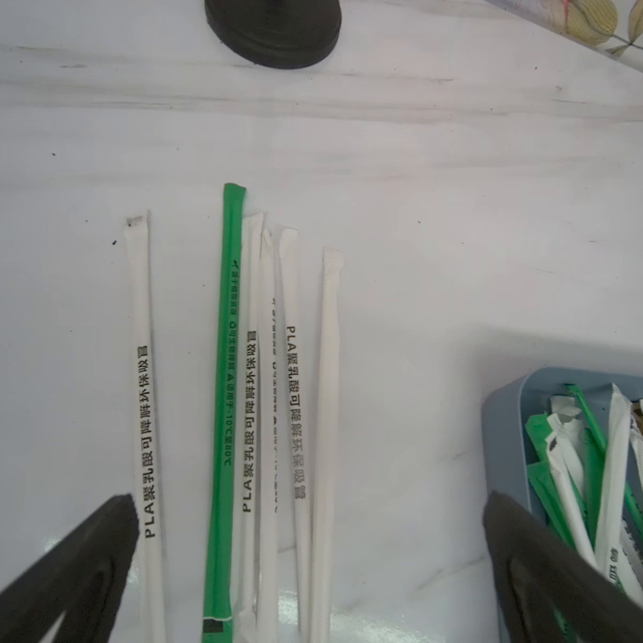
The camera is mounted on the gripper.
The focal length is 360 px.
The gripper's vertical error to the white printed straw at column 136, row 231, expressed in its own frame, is 3.1 centimetres up.
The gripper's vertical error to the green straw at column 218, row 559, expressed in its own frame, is 9.2 centimetres down.
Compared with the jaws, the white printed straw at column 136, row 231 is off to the left.
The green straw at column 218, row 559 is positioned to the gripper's left.
